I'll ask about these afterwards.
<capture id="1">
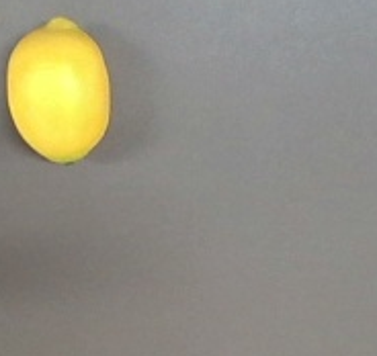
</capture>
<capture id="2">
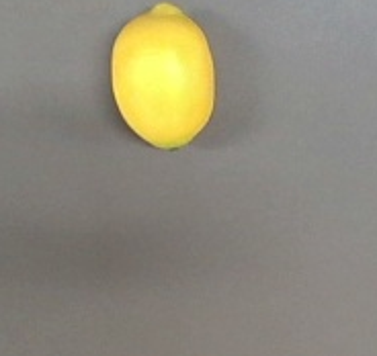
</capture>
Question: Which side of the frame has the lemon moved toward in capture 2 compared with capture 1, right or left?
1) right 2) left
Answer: 1

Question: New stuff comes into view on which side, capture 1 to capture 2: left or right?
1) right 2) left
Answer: 2

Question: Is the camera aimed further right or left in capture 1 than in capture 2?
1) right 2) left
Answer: 1

